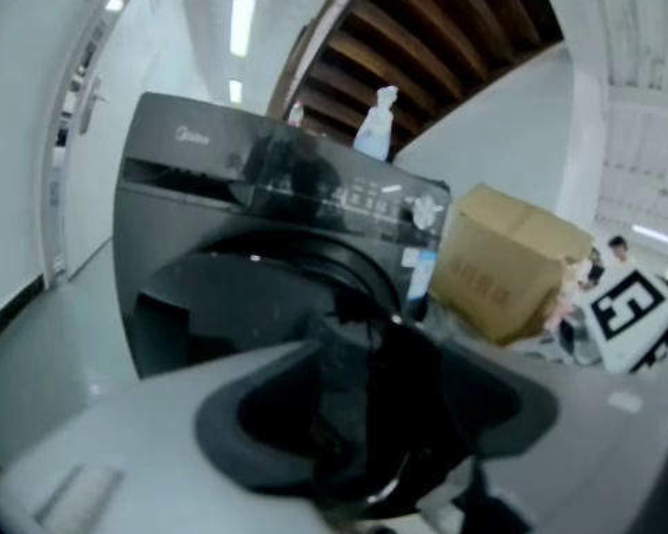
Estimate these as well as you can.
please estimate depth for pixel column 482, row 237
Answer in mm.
716 millimeters.
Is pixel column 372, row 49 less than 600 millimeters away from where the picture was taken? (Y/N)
N.
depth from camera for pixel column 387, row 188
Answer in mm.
324 millimeters.
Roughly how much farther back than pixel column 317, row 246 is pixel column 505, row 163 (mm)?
767 millimeters.
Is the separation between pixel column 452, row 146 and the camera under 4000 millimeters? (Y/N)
Y.
